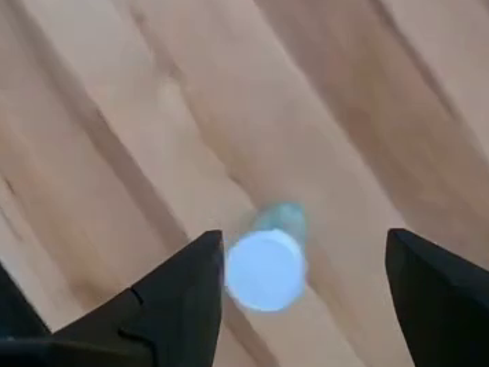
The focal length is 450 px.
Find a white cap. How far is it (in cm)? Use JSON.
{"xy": [265, 265], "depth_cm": 14.1}
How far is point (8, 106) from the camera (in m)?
0.217
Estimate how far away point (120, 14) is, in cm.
20.2
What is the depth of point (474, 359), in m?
0.070
